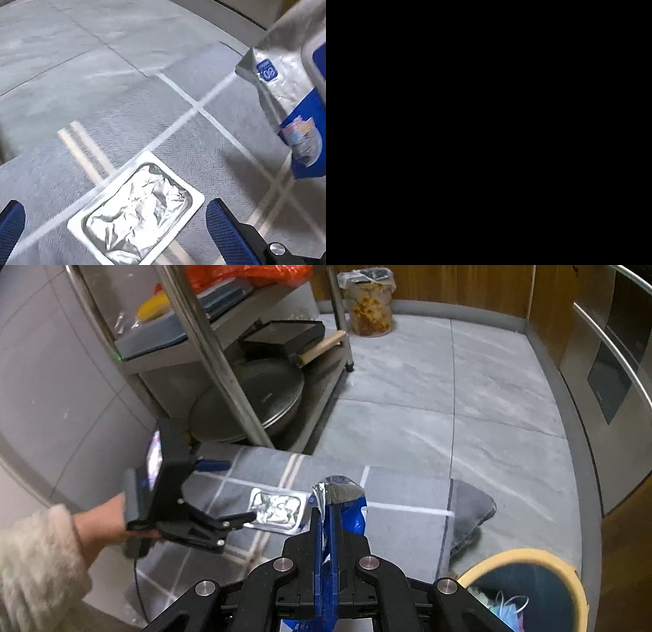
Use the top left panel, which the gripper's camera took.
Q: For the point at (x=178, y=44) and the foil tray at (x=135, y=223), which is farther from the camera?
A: the point at (x=178, y=44)
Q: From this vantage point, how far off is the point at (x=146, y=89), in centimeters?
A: about 24.6 cm
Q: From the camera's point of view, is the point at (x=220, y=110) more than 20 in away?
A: no
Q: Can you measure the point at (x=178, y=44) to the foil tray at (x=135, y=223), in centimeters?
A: about 66.2 cm
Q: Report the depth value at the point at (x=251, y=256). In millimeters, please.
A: about 71 mm
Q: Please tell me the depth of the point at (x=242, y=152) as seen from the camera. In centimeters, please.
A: about 22.1 cm
